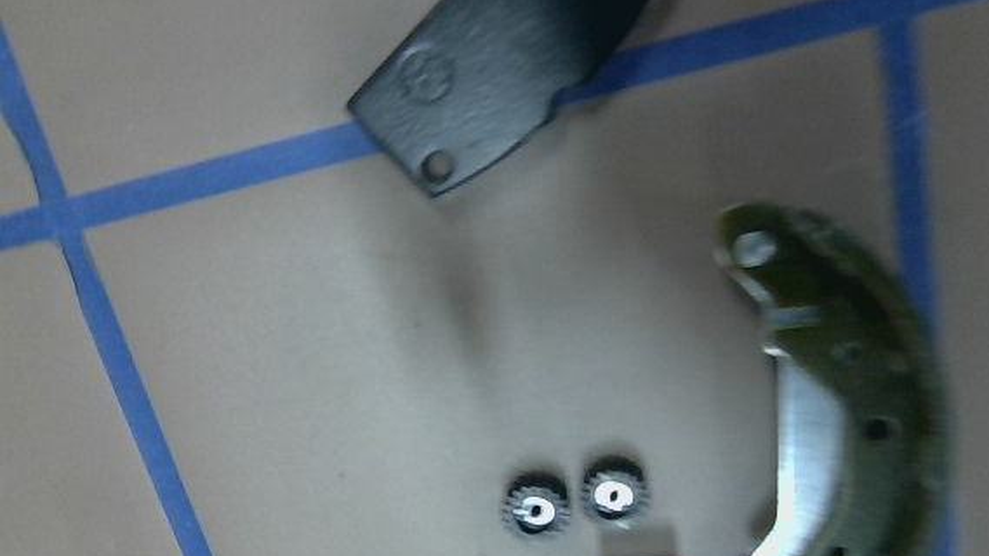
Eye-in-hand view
**Would you mind estimating how wide the toothed gear @ x=534, y=506 is? (in m) Number only.**
0.021

**How much distance separates the camera from the toothed gear @ x=534, y=506? (in m) Number only.**
0.258

